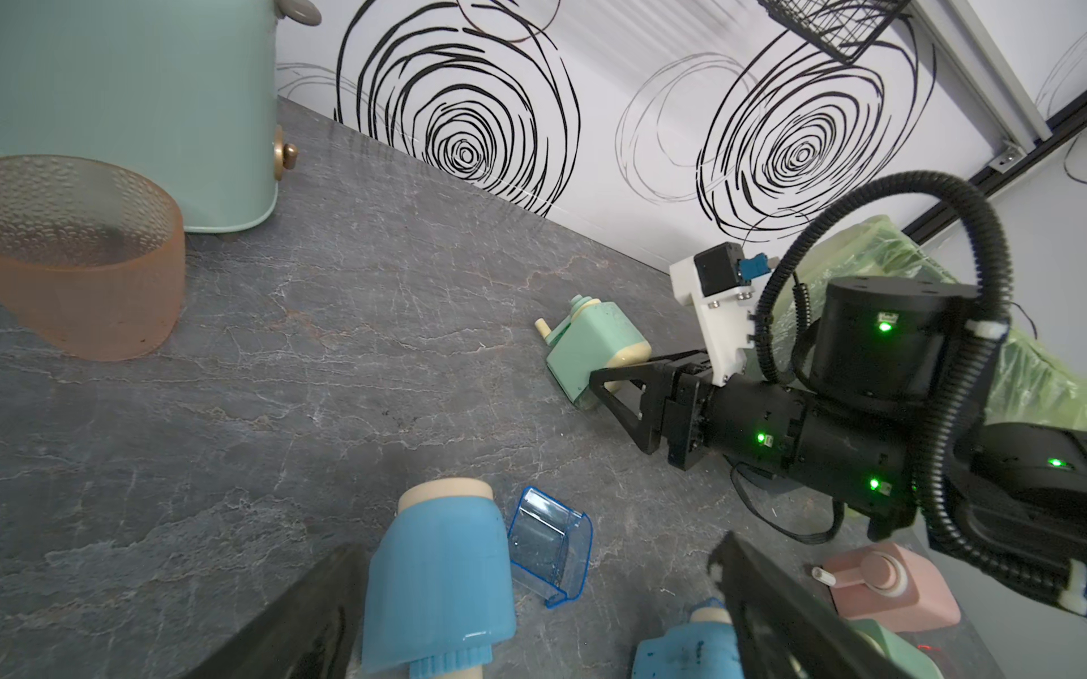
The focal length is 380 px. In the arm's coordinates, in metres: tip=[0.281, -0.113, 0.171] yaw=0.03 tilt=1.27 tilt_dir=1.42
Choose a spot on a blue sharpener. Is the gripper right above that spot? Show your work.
Blue sharpener: at (438, 564)
Spot straight below the gripper: (430, 618)
Error right in the image ~ 0.001 m
Error up in the image ~ 0.018 m
Image right, in the arm's axes = (cos(yaw), sin(yaw)) = (cos(0.03), sin(0.03)) = (1.000, 0.030)
Image up, in the arm's axes = (-sin(yaw), cos(yaw)) = (-0.030, 1.000)
Move = error right * image right + error up * image up = 0.001 * (1.000, 0.030) + 0.018 * (-0.030, 1.000) = (0.000, 0.018) m
Goal = tip + move = (0.281, -0.113) + (0.000, 0.018) = (0.281, -0.095) m
Length of the move = sqrt(0.000**2 + 0.018**2) = 0.018 m
Lined up (within 0.02 m)? 0.018 < 0.02, so yes
